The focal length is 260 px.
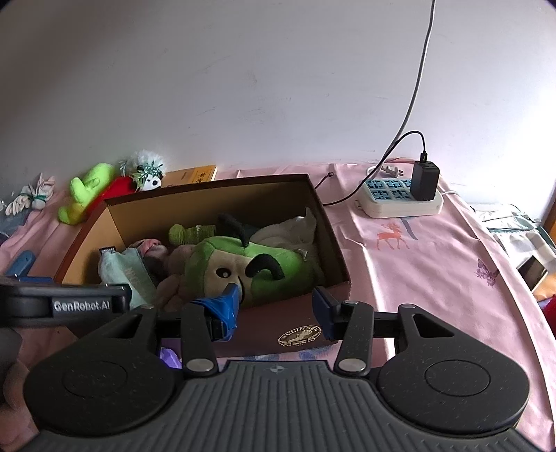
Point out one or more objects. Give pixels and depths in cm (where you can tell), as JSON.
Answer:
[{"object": "white power strip", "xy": [400, 198], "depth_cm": 42.2}, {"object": "brown cardboard box", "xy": [330, 236], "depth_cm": 25.3}, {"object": "phone", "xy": [530, 276]}, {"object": "lime green toy", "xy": [87, 191], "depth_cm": 46.5}, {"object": "small panda", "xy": [149, 176], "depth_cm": 52.3}]

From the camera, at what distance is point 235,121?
53.8cm

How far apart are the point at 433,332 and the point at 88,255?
0.372m

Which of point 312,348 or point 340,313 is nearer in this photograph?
point 340,313

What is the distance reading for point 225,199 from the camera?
14.07 inches

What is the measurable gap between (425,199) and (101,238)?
531 millimetres

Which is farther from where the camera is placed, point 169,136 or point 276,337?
point 169,136

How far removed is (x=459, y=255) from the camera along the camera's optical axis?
0.340 m

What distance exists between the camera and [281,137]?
56.6 cm

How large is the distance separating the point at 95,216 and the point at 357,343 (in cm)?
38.1

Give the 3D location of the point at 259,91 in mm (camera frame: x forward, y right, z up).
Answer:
(500, -39, 289)

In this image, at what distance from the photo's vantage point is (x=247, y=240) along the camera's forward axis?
0.244 m

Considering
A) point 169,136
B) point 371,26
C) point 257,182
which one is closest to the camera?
point 257,182

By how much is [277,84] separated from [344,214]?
30.8cm

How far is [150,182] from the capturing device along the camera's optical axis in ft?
1.713

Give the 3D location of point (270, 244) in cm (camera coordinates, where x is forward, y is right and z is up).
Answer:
(29.2, -0.8, -1.9)

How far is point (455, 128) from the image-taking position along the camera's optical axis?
1.780 ft

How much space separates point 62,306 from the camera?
0.102 m
